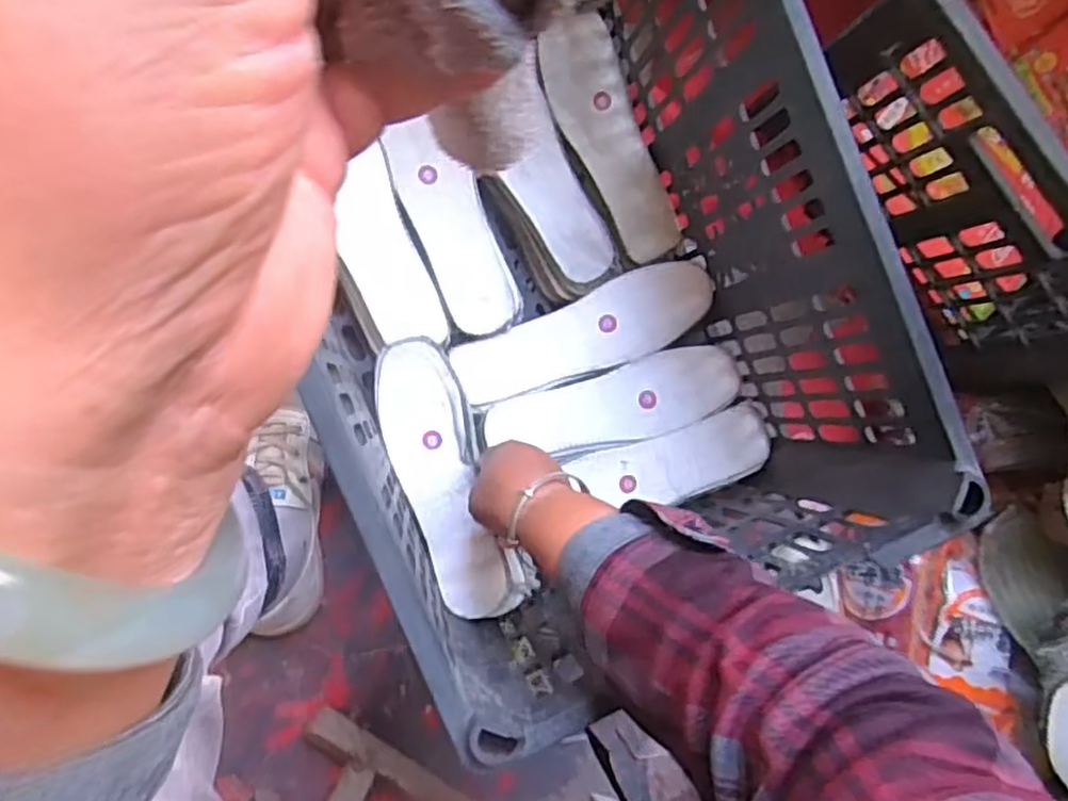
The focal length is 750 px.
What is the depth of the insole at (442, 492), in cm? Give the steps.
Edges: (401, 341), (481, 619)
Physical span: about 22.6 cm
Span in pixels = sqrt((481 - 401)^2 + (619 - 341)^2) = 289 px
Distance = focal length * physical span / span in pixels = 750 * 22.6 / 289 = 58.7 cm
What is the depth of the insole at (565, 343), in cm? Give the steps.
Edges: (462, 389), (712, 280)
Physical span: about 23.4 cm
Span in pixels = sqrt((712 - 462)^2 + (389 - 280)^2) = 273 px
Distance = focal length * physical span / span in pixels = 750 * 23.4 / 273 = 64.3 cm
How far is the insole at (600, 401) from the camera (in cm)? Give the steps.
Edges: (486, 444), (736, 365)
Physical span: about 22.7 cm
Span in pixels = sqrt((736 - 486)^2 + (444 - 365)^2) = 262 px
Distance = focal length * physical span / span in pixels = 750 * 22.7 / 262 = 65.0 cm
